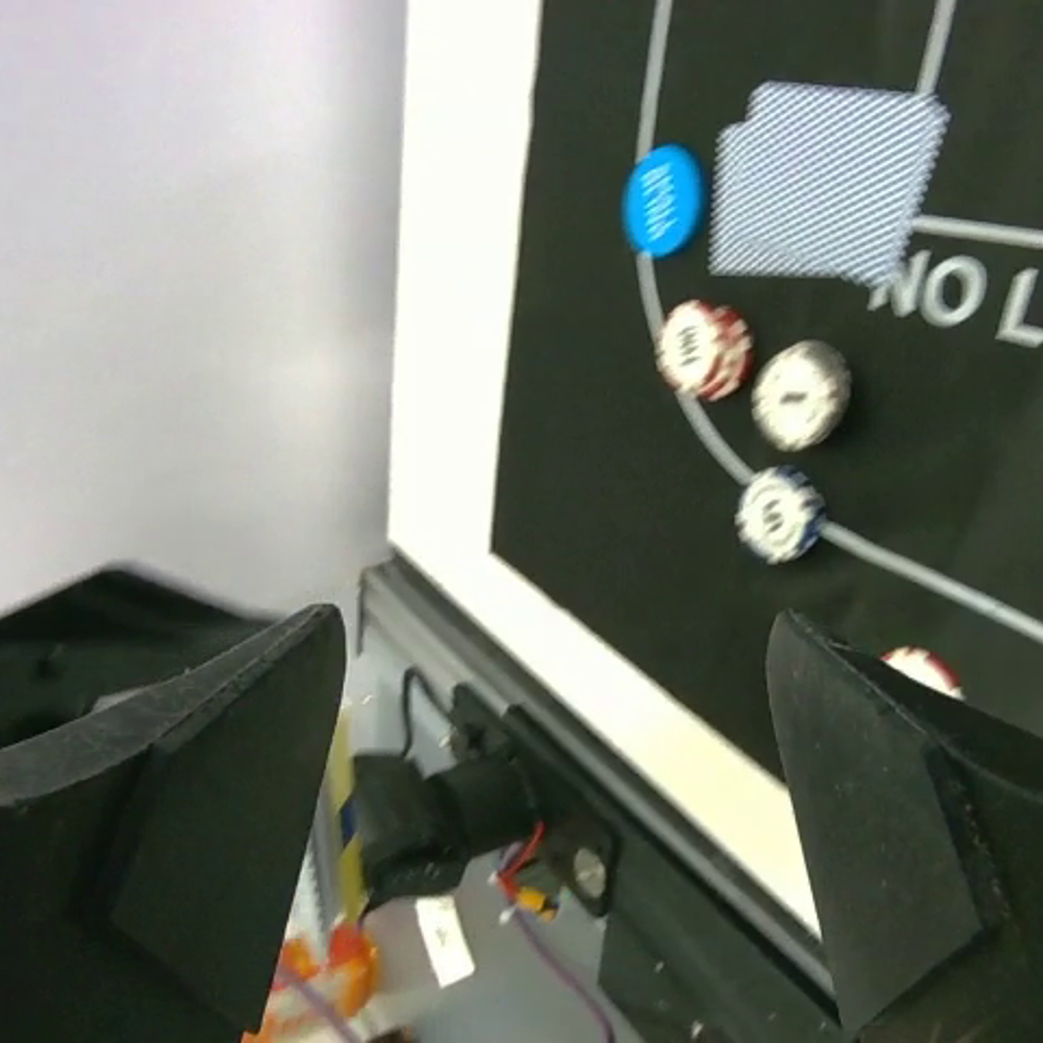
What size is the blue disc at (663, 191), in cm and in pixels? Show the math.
Real size ≈ 5.1 cm
Endpoints: (663, 146), (663, 255)
Size in pixels = 255 − 146 = 109 px
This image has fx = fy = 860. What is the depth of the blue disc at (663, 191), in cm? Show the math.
Distance from the camera = focal length × real size ÷ size in pixels = 860 × 5.1 ÷ 109 = 40.2 cm
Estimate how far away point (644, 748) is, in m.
0.490
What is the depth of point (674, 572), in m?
0.448
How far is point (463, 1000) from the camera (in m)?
0.742
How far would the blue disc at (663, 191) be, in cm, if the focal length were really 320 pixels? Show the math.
Distance from the camera = focal length × real size ÷ size in pixels = 320 × 5.1 ÷ 109 = 15.0 cm
